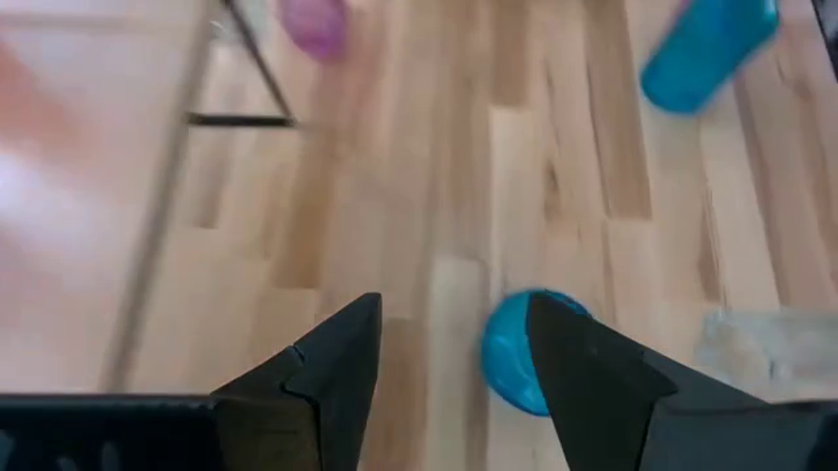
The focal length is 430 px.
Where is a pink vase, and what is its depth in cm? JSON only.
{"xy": [324, 37], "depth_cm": 38.3}
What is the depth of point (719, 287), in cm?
32.6
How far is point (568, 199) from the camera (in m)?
0.351
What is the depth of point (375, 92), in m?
0.387
